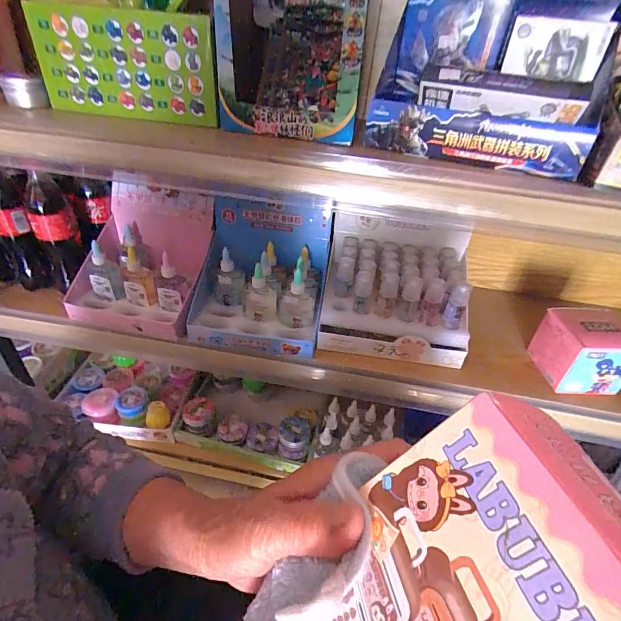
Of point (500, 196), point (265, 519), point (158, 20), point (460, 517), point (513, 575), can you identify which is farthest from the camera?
point (158, 20)

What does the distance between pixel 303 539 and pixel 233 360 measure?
42.0 centimetres

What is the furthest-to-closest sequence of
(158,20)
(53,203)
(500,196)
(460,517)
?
(53,203) → (158,20) → (500,196) → (460,517)

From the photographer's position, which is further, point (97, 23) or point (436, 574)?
point (97, 23)

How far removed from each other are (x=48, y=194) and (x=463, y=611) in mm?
699

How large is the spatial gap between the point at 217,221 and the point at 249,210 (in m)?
0.058

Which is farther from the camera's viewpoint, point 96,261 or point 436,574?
point 96,261

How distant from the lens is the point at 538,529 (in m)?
0.121

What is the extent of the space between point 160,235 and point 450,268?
47.8cm

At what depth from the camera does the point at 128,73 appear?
476mm

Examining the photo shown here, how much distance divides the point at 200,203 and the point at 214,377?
452mm

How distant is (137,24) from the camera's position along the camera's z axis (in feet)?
1.463

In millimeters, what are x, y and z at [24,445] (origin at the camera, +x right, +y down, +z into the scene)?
(-190, 90, 248)

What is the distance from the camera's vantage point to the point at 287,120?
459 millimetres

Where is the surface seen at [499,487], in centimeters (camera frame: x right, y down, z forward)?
(6.8, 6.4, 13.5)

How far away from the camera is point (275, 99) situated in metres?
0.480

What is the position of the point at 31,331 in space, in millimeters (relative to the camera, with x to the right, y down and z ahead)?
(-451, 35, 607)

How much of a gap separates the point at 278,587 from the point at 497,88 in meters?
0.464

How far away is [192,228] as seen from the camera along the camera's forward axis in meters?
0.619

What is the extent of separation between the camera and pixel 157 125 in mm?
502

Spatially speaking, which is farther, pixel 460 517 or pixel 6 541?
pixel 6 541

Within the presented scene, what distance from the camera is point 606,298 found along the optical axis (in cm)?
72.5

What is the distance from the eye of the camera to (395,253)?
578 mm
